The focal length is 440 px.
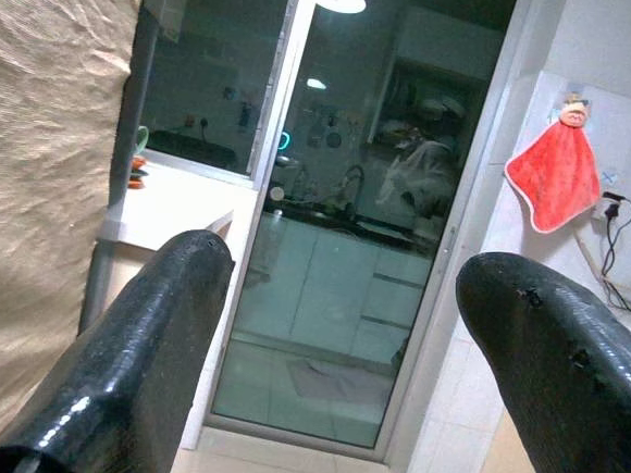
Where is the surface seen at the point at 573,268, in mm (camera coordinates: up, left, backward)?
(-80, -654, -1147)

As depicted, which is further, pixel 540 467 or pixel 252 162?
pixel 252 162

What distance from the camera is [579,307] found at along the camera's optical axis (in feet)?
0.234

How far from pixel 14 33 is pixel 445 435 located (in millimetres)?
1276

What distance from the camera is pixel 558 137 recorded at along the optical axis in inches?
42.41

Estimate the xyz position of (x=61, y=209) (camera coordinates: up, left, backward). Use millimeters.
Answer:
(23, 219, -381)

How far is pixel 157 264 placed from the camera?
0.261 ft

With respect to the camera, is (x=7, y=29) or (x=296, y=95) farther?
(x=296, y=95)

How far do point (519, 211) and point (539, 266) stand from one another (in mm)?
1154

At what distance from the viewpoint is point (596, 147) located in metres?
1.094

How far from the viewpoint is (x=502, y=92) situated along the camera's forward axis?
1.194m

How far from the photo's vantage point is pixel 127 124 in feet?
1.560

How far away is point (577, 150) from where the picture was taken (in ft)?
3.511

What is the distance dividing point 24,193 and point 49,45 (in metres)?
0.108

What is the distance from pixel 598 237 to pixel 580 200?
0.418 ft

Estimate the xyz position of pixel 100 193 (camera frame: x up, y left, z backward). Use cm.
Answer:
(4.4, 22.1, -45.4)

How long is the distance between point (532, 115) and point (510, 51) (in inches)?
8.19

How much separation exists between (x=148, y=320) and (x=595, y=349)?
6.4 cm

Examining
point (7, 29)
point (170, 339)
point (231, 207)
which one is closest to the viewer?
point (170, 339)

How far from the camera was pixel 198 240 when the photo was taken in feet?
0.304

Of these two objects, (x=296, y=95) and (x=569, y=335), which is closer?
(x=569, y=335)

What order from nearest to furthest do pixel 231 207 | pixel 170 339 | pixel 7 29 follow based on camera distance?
1. pixel 170 339
2. pixel 7 29
3. pixel 231 207

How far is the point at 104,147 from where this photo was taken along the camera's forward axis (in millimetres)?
437
